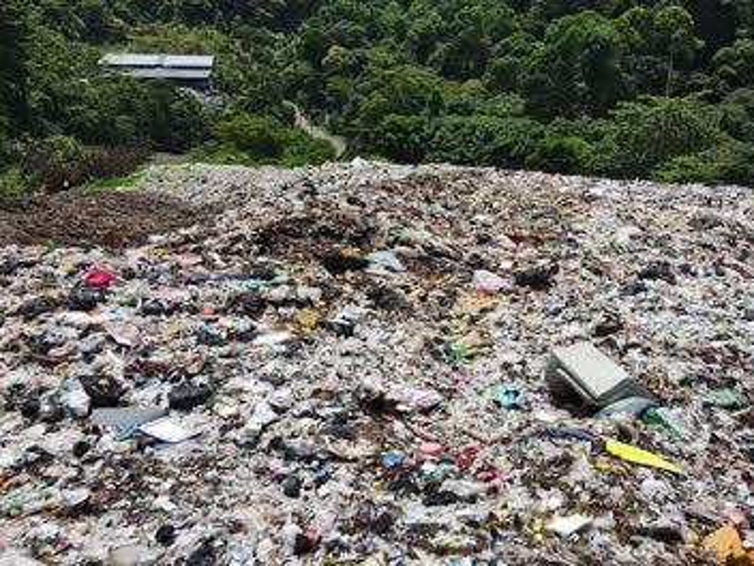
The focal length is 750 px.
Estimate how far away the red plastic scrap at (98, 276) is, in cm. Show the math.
Edge pixels: (82, 275), (115, 278)
Real span ≈ 23.3 cm
Span in pixels = sqrt((115 - 82)^2 + (278 - 275)^2) = 33 px
Depth = focal length * real span / span in pixels = 750 * 23.3 / 33 = 529.5 cm
